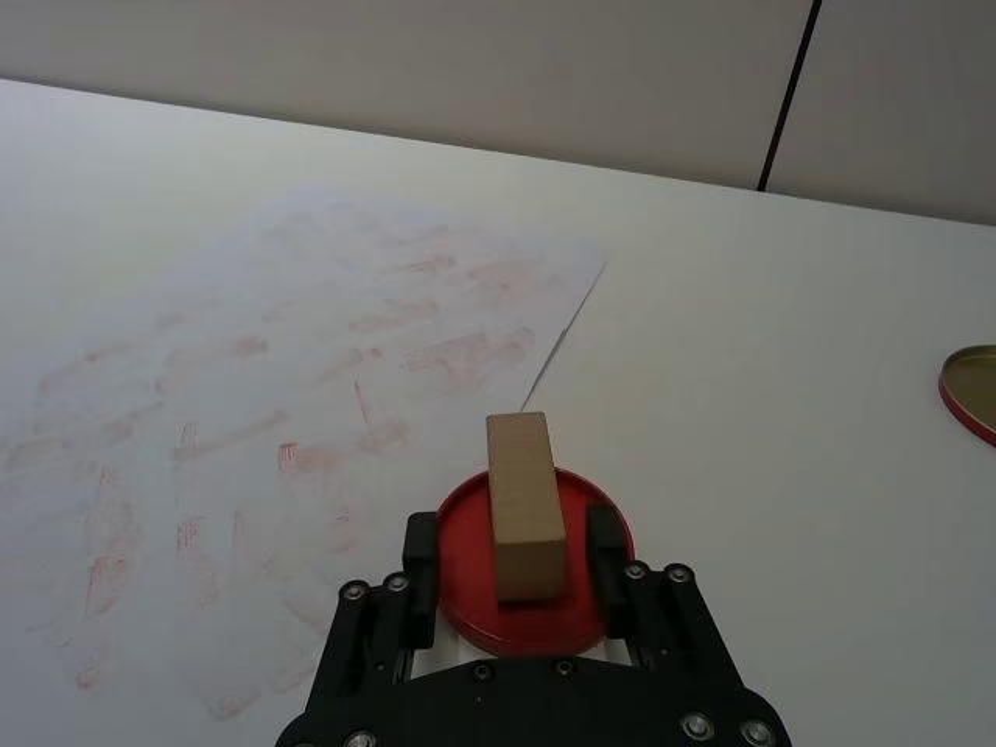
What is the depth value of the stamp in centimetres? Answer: The z-distance from the camera to the stamp is 16.9 centimeters.
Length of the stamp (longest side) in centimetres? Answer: A ruler laid along the stamp would read about 5.4 centimeters.
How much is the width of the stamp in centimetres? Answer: In reality, the stamp is 1.9 centimeters wide.
